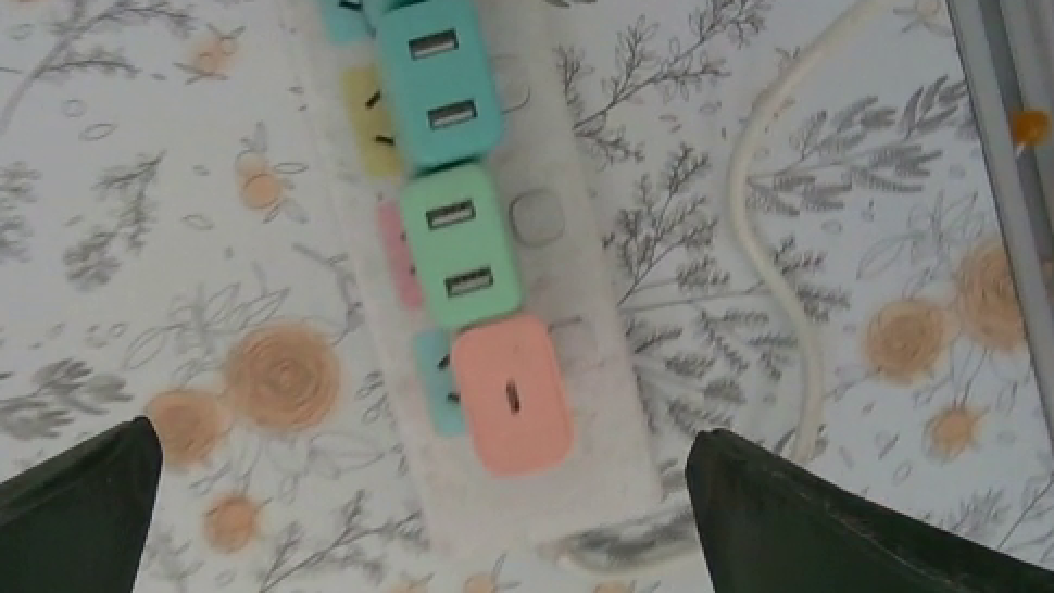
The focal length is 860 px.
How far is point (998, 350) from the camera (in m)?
0.306
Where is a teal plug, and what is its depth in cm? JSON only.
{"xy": [433, 59], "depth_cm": 21.7}
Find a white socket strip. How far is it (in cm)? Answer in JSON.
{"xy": [481, 511], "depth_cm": 27.6}
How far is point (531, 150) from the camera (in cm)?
26.0
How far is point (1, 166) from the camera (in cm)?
29.2
